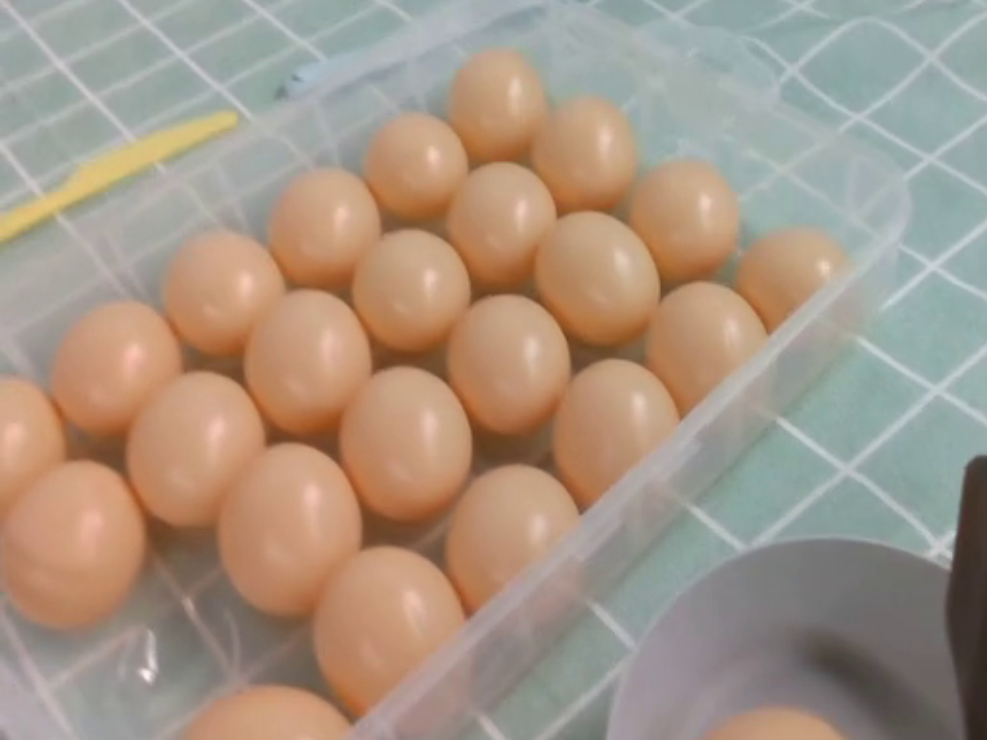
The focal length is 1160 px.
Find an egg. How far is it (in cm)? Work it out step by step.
Position in the image: (73, 529)
Endpoints: (72, 462), (72, 627)
Apparent size = 627 − 462 = 165 px
Real size ≈ 5.2 cm
Depth = focal length × real size ÷ apparent size = 1160 × 5.2 ÷ 165 = 36.6 cm
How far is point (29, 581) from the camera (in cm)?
34.7
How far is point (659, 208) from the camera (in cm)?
43.1
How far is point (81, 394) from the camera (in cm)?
39.8
